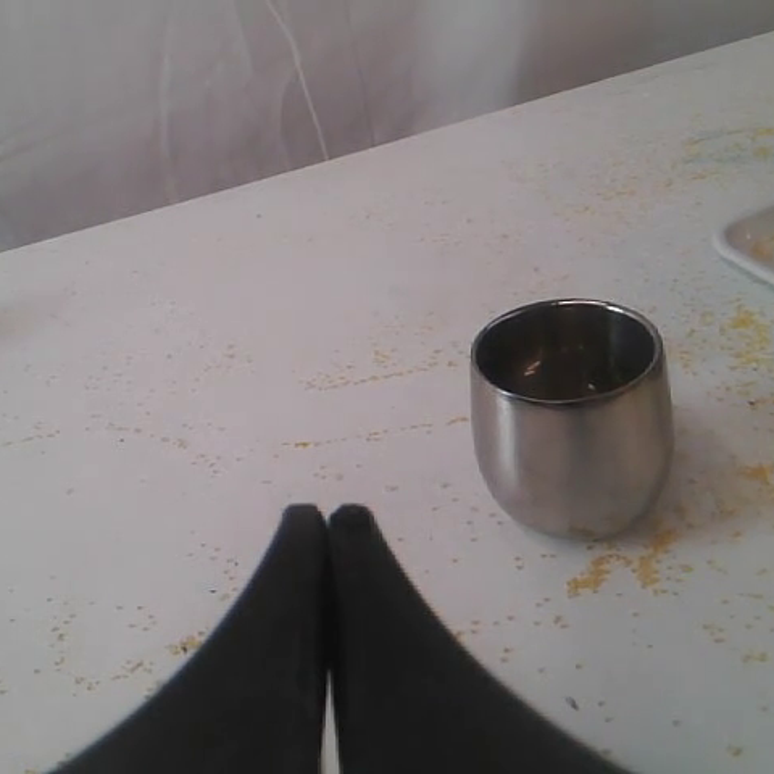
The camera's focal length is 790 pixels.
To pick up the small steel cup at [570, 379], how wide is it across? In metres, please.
About 0.070 metres, judging by the image.
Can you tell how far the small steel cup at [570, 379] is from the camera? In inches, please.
It's 12.8 inches away.
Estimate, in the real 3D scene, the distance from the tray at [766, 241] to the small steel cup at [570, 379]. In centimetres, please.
They're about 20.7 centimetres apart.
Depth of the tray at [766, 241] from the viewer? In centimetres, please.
I'd say 44.9 centimetres.
